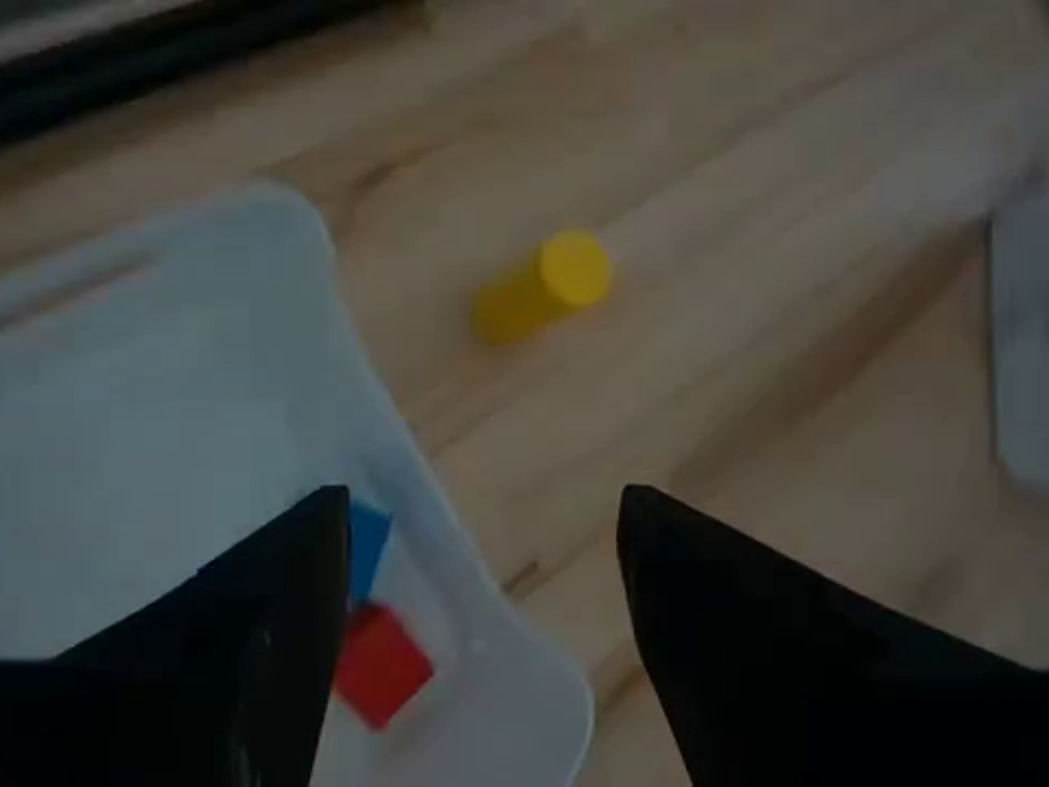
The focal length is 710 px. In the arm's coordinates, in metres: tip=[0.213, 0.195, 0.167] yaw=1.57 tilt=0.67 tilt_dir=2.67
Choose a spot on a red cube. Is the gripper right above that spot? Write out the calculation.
Red cube: at (383, 663)
Spot straight below the gripper: (302, 554)
Error right in the image: about 0.023 m
Error up in the image: about -0.036 m
Image right, in the arm's axes = (cos(yaw), sin(yaw)) = (cos(1.57), sin(1.57)) = (0.001, 1.000)
Image up, in the arm's axes = (-sin(yaw), cos(yaw)) = (-1.000, 0.001)
Move = error right * image right + error up * image up = 0.023 * (0.001, 1.000) + (-0.036) * (-1.000, 0.001) = (0.036, 0.023) m
New position = tip + move = (0.213, 0.195) + (0.036, 0.023) = (0.249, 0.218) m
Length of the move = sqrt(0.036^2 + 0.023^2) = 0.043 m
Lined up (within 0.02 m)? 0.043 >= 0.02, so no
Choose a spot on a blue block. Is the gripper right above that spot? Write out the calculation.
Blue block: at (368, 521)
Spot straight below the gripper: (302, 554)
Error right in the image: about 0.016 m
Error up in the image: about 0.011 m
Image right, in the arm's axes = (cos(yaw), sin(yaw)) = (cos(1.57), sin(1.57)) = (0.001, 1.000)
Image up, in the arm's axes = (-sin(yaw), cos(yaw)) = (-1.000, 0.001)
Move = error right * image right + error up * image up = 0.016 * (0.001, 1.000) + 0.011 * (-1.000, 0.001) = (-0.011, 0.016) m
New position = tip + move = (0.213, 0.195) + (-0.011, 0.016) = (0.202, 0.211) m
Length of the move = sqrt((-0.011)^2 + 0.016^2) = 0.019 m
Lined up (within 0.02 m)? 0.019 < 0.02, so yes
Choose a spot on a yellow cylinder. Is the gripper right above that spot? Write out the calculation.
Yellow cylinder: at (558, 285)
Spot straight below the gripper: (302, 554)
Error right in the image: about 0.079 m
Error up in the image: about 0.095 m
Image right, in the arm's axes = (cos(yaw), sin(yaw)) = (cos(1.57), sin(1.57)) = (0.001, 1.000)
Image up, in the arm's axes = (-sin(yaw), cos(yaw)) = (-1.000, 0.001)
Move = error right * image right + error up * image up = 0.079 * (0.001, 1.000) + 0.095 * (-1.000, 0.001) = (-0.095, 0.079) m
New position = tip + move = (0.213, 0.195) + (-0.095, 0.079) = (0.118, 0.274) m
Length of the move = sqrt((-0.095)^2 + 0.079^2) = 0.124 m
Lined up (within 0.02 m)? 0.124 >= 0.02, so no
